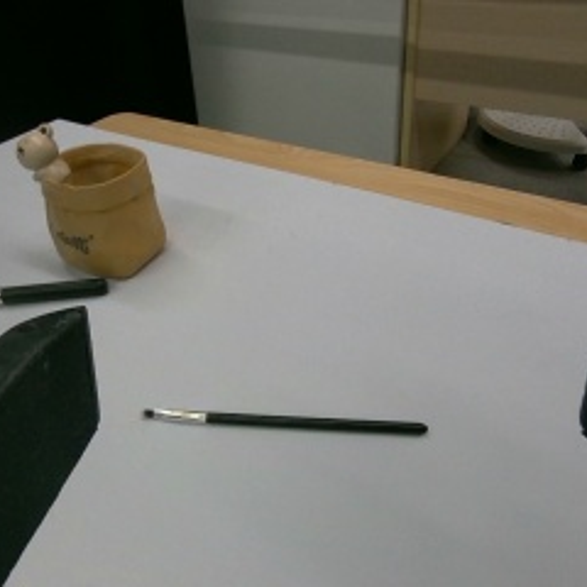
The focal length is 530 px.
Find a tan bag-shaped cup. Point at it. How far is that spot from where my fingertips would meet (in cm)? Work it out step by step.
Where the fingertips would meet: pixel (332, 324), depth ≈ 11.2 cm
Tan bag-shaped cup: pixel (101, 204), depth ≈ 35.3 cm
Forward = object depth − fingertip depth = 35.3 − 11.2 = 24.1 cm
Right of the fingertips ≈ -13.4 cm
Down from the fingertips ≈ -6.5 cm
Straight-line distance = √(forward² + right² + down²) = √(24.1² + (-13.4)² + (-6.5)²) = 28.3 cm
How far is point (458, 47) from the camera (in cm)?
136.1
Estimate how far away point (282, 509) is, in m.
0.241
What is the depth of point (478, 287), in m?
0.356
